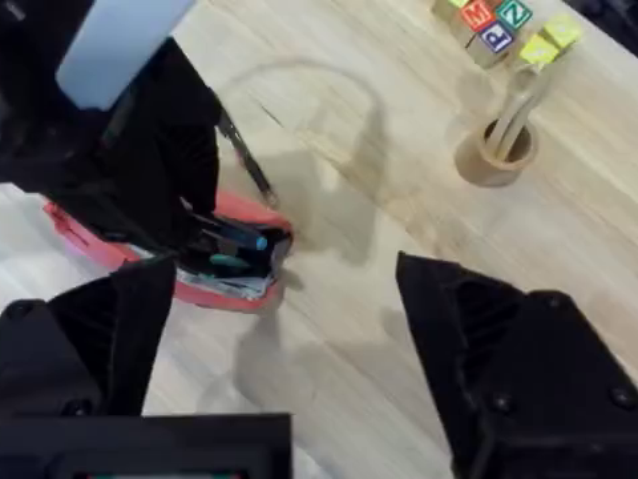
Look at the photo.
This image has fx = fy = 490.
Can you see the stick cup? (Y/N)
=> Y
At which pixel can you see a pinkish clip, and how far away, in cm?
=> The camera can't see the pinkish clip from here.
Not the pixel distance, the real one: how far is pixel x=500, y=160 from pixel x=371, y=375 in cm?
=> 23.5 cm
